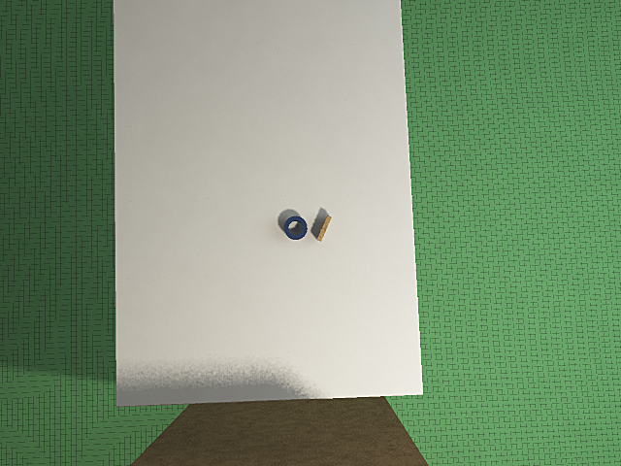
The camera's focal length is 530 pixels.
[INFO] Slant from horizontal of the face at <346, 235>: 0 deg
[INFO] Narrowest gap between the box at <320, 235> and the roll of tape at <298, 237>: 26 millimeters
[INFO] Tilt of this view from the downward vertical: 5 deg
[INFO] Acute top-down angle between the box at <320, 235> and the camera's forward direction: 23 deg
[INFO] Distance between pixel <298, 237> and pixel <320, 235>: 47 millimeters
